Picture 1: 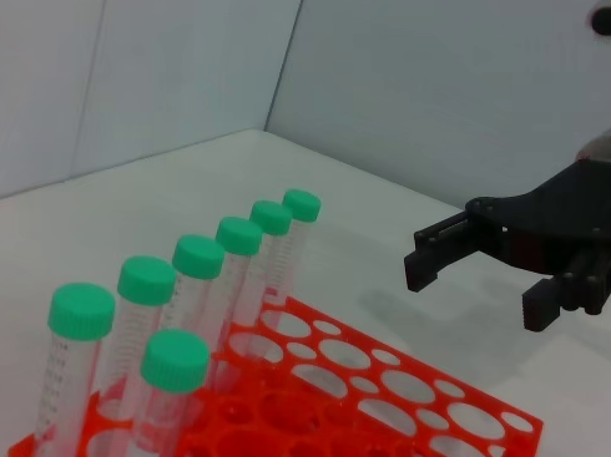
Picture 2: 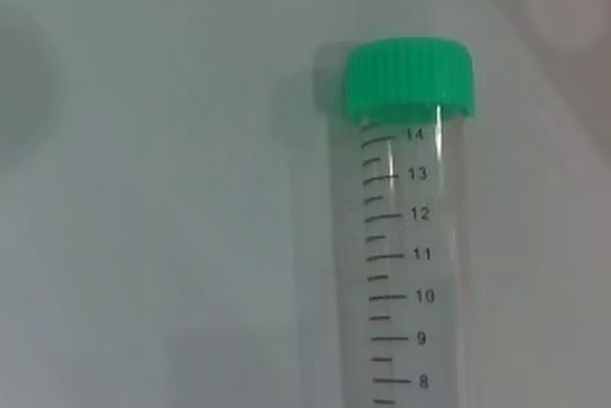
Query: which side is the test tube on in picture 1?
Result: Left.
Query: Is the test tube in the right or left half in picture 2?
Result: Right.
